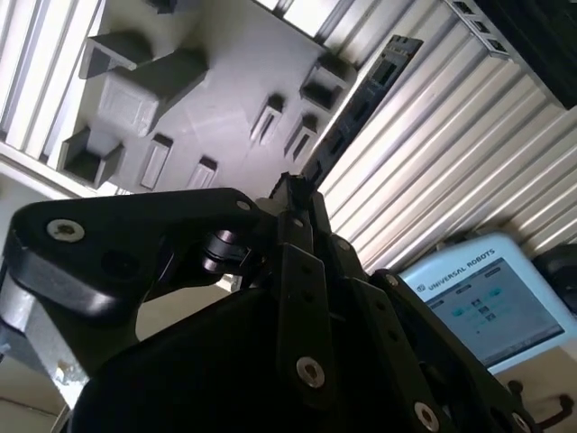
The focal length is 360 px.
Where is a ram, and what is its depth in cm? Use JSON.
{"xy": [361, 100], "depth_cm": 14.7}
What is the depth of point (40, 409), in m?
1.850
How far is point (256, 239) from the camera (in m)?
0.109
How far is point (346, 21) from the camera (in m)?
0.292
